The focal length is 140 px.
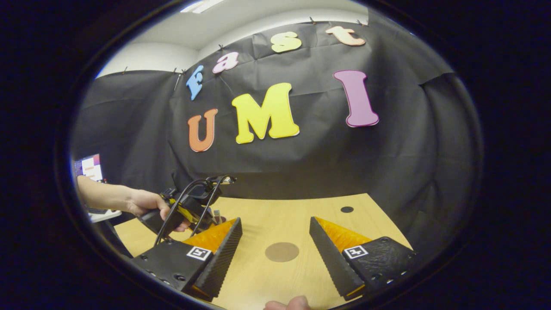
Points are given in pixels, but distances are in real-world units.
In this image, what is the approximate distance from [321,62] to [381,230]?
868mm

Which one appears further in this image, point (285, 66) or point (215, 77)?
point (215, 77)

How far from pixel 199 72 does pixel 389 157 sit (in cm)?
153.1

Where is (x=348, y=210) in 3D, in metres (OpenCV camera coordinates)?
(0.286, 0.235, 0.473)

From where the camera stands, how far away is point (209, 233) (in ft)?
0.34

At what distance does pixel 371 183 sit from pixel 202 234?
2.255 feet

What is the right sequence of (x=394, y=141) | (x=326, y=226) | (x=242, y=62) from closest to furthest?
(x=326, y=226)
(x=394, y=141)
(x=242, y=62)

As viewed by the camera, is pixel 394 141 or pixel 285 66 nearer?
pixel 394 141

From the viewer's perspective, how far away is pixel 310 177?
635 mm

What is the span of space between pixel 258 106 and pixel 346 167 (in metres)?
0.55

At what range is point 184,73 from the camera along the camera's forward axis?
925 mm

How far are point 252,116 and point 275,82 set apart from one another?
0.805ft

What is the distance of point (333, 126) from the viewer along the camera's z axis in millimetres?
544

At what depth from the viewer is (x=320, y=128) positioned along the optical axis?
0.57m

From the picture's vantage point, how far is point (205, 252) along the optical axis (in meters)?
0.07

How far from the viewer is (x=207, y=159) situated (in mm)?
834

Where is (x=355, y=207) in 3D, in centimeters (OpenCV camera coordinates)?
(32.5, 23.0, 47.8)

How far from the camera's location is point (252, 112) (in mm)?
688

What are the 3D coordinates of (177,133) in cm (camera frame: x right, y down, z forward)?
(-89.5, -26.3, 97.0)

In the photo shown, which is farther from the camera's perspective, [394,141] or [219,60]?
[219,60]

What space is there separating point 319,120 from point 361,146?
22.9 centimetres

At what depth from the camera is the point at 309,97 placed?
568 mm

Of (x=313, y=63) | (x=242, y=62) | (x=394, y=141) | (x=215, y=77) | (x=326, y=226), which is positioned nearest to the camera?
(x=326, y=226)
